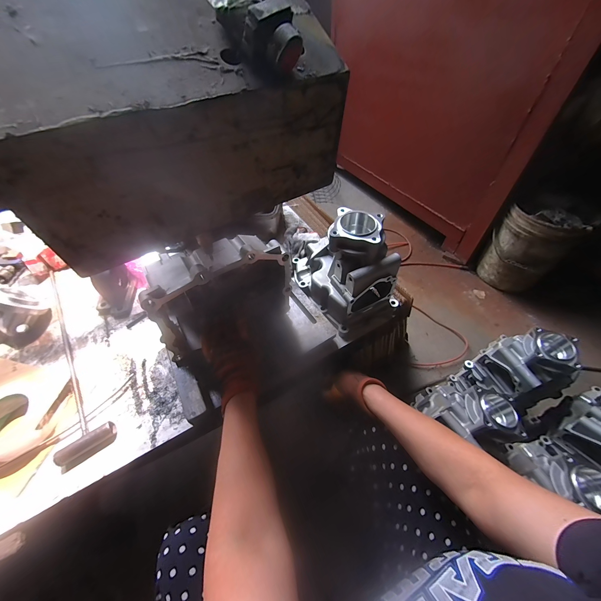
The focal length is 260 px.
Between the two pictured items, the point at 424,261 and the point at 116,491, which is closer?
the point at 116,491

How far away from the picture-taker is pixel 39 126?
152 millimetres

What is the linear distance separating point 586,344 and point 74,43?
184.1cm

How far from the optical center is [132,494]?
2.512 feet

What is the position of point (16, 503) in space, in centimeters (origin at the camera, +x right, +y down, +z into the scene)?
(-43.4, 31.0, 39.8)

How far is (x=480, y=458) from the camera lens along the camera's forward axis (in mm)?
347

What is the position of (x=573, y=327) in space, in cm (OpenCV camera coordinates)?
(133.6, 13.0, 127.7)

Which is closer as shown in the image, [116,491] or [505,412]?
[505,412]

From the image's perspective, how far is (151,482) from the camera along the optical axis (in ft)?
2.716

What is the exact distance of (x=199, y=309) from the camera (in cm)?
48.4

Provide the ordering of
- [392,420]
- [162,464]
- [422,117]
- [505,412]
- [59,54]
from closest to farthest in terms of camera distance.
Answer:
1. [59,54]
2. [392,420]
3. [505,412]
4. [162,464]
5. [422,117]

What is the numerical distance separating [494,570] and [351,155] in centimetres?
196.3

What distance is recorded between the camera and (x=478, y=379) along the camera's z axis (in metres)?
0.762

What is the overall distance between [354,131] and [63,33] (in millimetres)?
1806

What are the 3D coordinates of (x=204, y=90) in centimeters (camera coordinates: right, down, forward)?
(-6.9, -15.0, 18.6)

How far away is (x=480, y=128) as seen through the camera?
111.3 cm

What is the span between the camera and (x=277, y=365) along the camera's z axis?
0.540 metres

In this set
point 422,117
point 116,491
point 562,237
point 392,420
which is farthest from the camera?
point 422,117

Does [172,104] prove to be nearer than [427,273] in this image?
Yes

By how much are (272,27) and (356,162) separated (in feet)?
5.853

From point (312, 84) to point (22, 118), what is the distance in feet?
0.653

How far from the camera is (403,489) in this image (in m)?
0.426

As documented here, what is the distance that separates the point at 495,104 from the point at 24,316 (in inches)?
64.89
